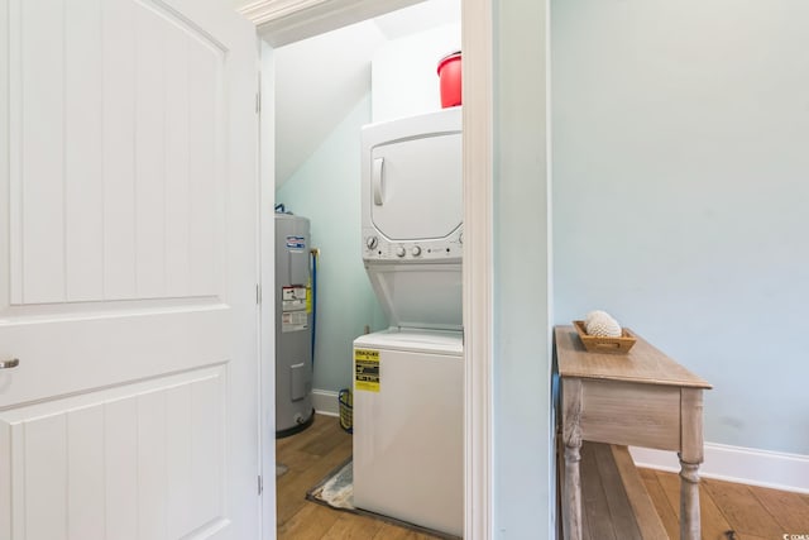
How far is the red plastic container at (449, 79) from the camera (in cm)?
169.2
